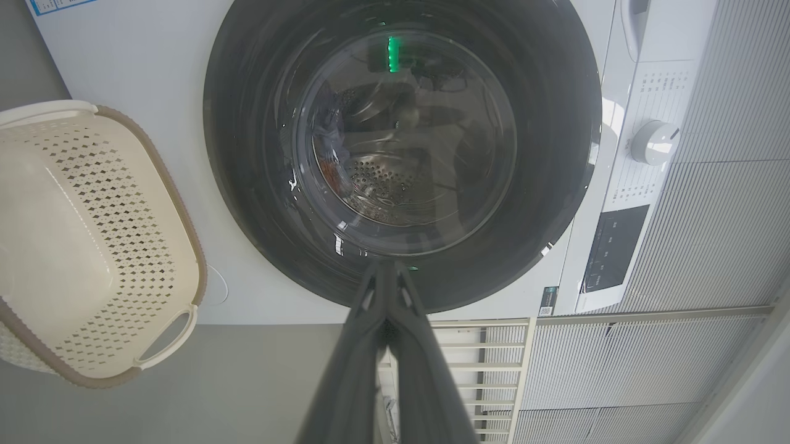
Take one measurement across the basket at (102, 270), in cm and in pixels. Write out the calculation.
Actual size ~ 29.8 cm
Endpoints: (102, 107), (102, 386)
Size in pixels = 386 - 107 = 279 px
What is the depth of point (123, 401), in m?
0.424
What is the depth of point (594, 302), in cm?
48.6
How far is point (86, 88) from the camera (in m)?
0.360
